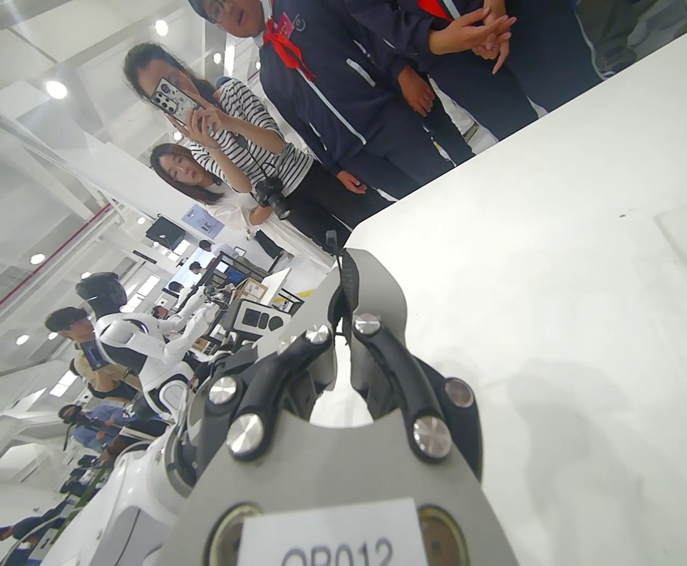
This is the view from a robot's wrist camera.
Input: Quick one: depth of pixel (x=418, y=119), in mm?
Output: 785
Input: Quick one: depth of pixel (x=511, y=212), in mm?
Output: 278
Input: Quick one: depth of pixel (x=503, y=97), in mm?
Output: 671
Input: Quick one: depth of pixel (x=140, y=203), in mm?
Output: 3196
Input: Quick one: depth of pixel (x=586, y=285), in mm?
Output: 181
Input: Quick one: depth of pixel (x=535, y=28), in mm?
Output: 542
